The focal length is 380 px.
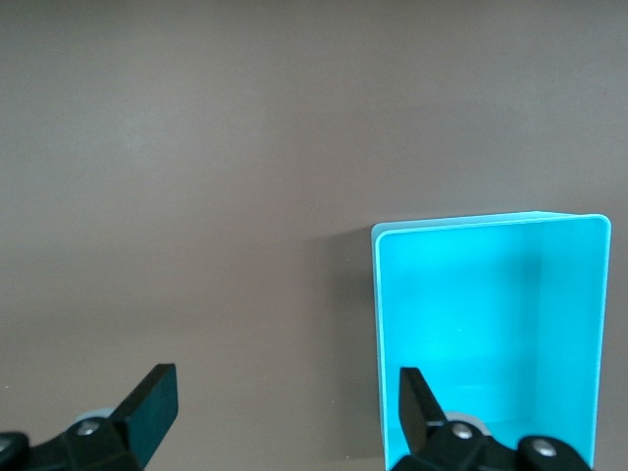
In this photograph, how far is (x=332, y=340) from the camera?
0.52m

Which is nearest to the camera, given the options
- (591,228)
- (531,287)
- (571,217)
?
(571,217)

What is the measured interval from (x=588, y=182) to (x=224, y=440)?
23.92 inches

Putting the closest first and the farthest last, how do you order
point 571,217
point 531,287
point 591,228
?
point 571,217
point 591,228
point 531,287

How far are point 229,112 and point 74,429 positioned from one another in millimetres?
416

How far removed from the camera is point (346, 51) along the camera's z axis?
0.45m

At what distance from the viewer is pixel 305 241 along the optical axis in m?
0.49

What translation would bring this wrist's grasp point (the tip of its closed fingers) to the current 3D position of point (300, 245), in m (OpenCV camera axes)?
(-0.009, -0.048, 0.330)

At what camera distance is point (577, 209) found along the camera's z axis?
0.48 metres

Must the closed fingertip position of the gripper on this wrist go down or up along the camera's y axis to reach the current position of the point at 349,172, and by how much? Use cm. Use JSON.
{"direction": "up", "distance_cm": 14.1}

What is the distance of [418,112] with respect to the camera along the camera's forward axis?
463mm

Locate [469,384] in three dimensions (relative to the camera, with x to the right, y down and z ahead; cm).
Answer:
(21.5, 20.7, 53.0)

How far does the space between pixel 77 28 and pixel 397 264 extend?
485 millimetres

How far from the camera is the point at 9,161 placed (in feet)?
1.56

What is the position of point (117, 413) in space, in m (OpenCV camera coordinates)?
(-0.061, 0.054, 0.115)

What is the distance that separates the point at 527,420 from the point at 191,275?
0.52 m

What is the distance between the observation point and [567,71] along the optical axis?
0.45 meters

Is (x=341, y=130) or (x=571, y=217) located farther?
(x=341, y=130)

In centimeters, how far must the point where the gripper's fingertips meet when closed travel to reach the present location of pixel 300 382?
39.4

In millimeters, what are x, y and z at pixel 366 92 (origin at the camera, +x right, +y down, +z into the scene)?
(61, -175, 458)

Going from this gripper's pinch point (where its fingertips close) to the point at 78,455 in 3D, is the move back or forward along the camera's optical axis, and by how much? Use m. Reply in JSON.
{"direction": "back", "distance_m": 0.069}

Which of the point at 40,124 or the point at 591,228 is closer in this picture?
the point at 591,228

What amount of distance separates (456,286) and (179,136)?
405mm

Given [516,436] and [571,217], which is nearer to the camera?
[571,217]

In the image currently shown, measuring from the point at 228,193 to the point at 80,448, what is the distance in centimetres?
40.3

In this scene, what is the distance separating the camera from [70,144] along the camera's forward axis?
0.47 m

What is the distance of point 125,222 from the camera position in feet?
1.60
